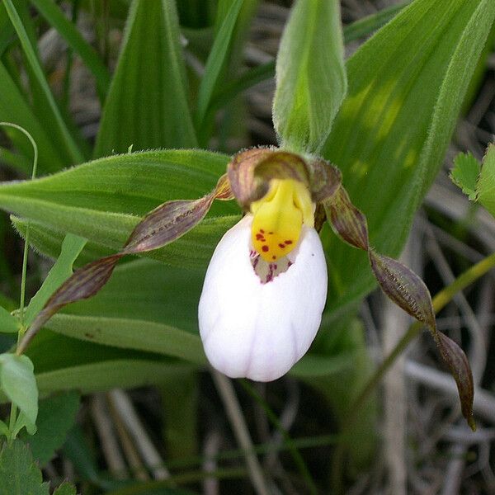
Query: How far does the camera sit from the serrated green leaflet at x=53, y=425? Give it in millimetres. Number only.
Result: 189
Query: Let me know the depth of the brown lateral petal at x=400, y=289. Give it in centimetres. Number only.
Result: 17.1
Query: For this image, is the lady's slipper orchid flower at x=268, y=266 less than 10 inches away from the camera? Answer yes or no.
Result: yes
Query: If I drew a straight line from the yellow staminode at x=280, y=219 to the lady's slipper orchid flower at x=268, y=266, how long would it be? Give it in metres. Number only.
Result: 0.008
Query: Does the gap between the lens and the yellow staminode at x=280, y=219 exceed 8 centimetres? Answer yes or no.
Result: yes
